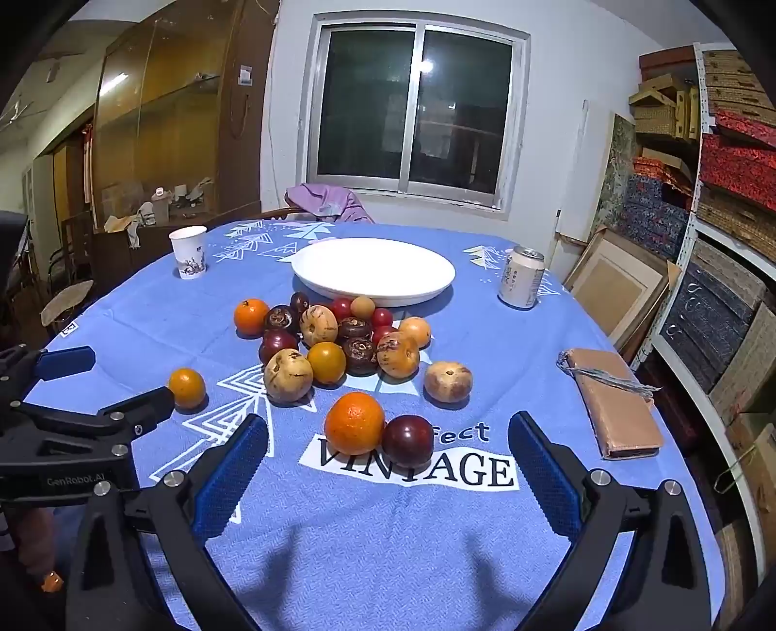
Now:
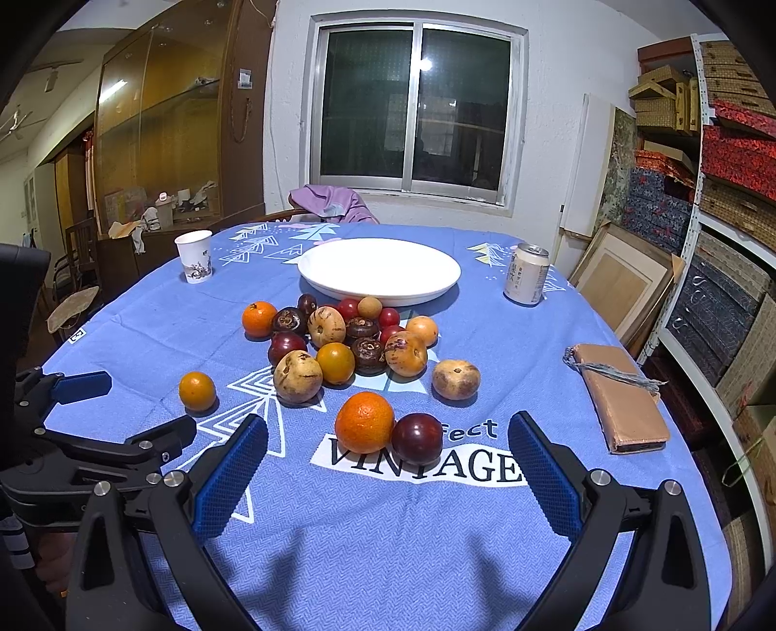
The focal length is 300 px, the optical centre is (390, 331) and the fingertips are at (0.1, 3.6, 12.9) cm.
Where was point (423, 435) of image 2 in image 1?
[414, 437]
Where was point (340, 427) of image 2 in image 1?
[329, 428]
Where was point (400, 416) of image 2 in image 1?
[391, 417]
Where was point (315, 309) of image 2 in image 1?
[307, 308]
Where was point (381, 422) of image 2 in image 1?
[371, 423]
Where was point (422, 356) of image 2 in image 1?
[414, 357]
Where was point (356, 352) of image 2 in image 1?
[347, 351]
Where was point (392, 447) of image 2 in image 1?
[382, 449]
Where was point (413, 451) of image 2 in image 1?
[403, 453]
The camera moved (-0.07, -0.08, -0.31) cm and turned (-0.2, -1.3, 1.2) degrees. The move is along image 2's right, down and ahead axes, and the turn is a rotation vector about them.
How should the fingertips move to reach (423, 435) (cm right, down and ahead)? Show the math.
Match in image 1: (414, 437)
Lens distortion: small
Without the rotation = (414, 437) rotated by (0.2, 1.3, -1.2) degrees = (423, 435)
Shift in x = 423 - 423 = 0 px, too small to triangulate
Depth by eye ≈ 19.9 cm
Right of the camera ≈ 2.3 cm
Down from the camera ≈ 7.2 cm
From the fingertips = (right, down, depth) - fingertips = (2.3, 7.2, 19.9) - (0.1, 3.6, 12.9) = (2.2, 3.6, 7.0) cm
Is that point where the fingertips would close? no
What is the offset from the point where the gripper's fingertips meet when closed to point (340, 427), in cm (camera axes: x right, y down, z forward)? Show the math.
Match in image 1: (329, 428)
Lens distortion: small
Without the rotation = (329, 428) rotated by (0.2, 1.3, -1.2) degrees = (338, 428)
Shift in x = 338 - 340 = -2 px, too small to triangulate
Depth by eye ≈ 20.4 cm
Right of the camera ≈ -3.6 cm
Down from the camera ≈ 6.9 cm
From the fingertips = (right, down, depth) - fingertips = (-3.6, 6.9, 20.4) - (0.1, 3.6, 12.9) = (-3.7, 3.3, 7.5) cm
Is that point where the fingertips would close? no
